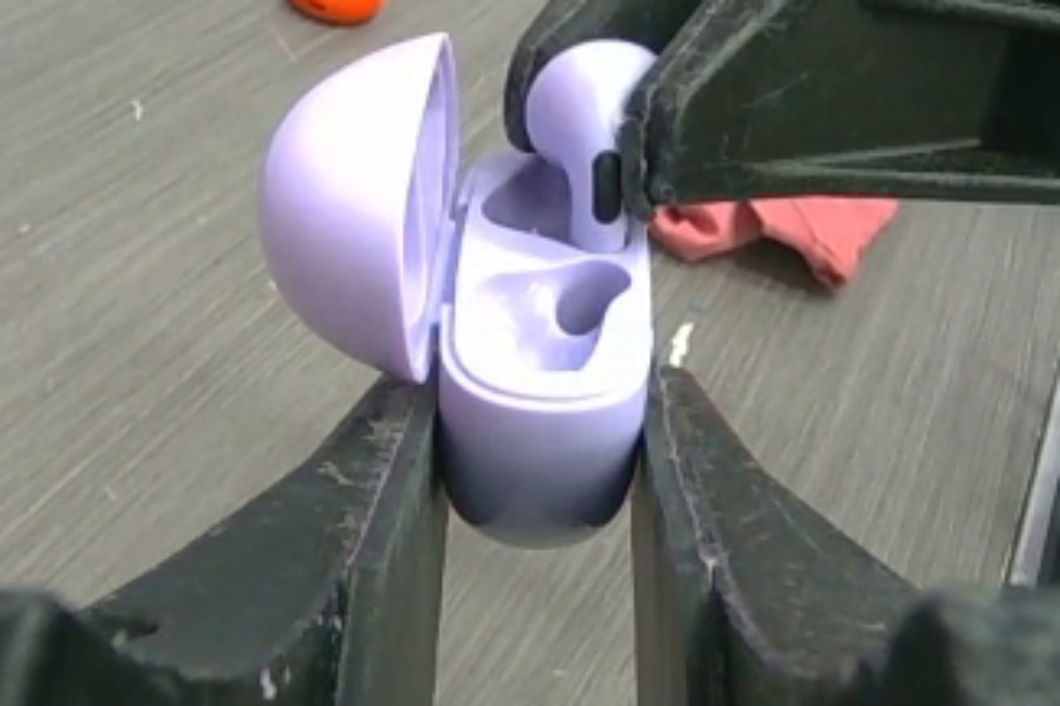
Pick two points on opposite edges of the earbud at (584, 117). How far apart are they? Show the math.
Physical size ~ 1.9 cm
Opposite edges: (569, 225), (595, 45)
Size in the image = sqrt((595 - 569)**2 + (225 - 45)**2) = 182 px
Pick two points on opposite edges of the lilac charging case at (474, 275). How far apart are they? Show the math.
Physical size ~ 4.7 cm
Opposite edges: (318, 84), (628, 465)
Size in the image = sqrt((628 - 318)**2 + (465 - 84)**2) = 491 px
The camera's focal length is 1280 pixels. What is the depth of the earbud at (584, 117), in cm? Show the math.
Distance from the camera = focal length * physical size / size in the image = 1280 * 1.9 / 182 = 13.4 cm
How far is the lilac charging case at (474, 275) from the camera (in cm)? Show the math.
Distance from the camera = focal length * physical size / size in the image = 1280 * 4.7 / 491 = 12.3 cm
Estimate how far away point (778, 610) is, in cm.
7.7
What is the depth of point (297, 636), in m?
0.070
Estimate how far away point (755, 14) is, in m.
0.132
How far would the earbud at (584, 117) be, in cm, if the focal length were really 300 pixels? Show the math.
Distance from the camera = focal length * physical size / size in the image = 300 * 1.9 / 182 = 3.1 cm
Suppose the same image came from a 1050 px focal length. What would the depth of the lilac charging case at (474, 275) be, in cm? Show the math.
Distance from the camera = focal length * physical size / size in the image = 1050 * 4.7 / 491 = 10.1 cm
